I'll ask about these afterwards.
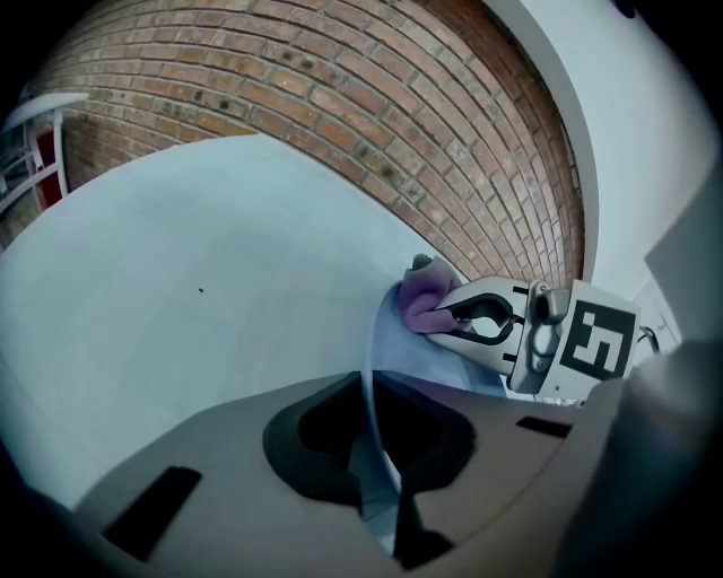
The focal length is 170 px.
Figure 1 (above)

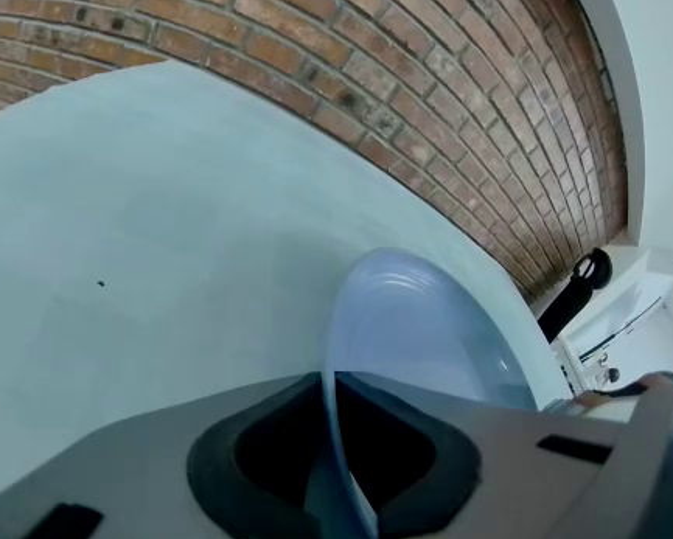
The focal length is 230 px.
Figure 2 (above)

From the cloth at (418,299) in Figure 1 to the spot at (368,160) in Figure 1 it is 41.6 cm.
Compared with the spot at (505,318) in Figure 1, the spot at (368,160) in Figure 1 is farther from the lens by 25.3 cm.
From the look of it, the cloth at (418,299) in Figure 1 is 17.2 cm from the camera.
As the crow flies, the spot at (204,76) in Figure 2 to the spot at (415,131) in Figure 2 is 43.6 cm.
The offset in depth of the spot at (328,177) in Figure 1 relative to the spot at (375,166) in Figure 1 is -6.2 cm.
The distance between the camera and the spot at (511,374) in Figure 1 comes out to 11.5 cm.
